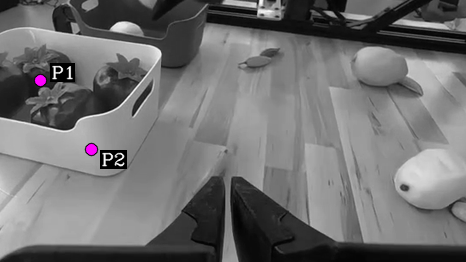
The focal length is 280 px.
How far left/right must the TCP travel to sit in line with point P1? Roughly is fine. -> left by 189 mm
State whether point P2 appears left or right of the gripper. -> left
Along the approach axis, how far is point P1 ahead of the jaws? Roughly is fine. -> 208 mm
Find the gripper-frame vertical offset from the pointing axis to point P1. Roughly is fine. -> up by 16 mm
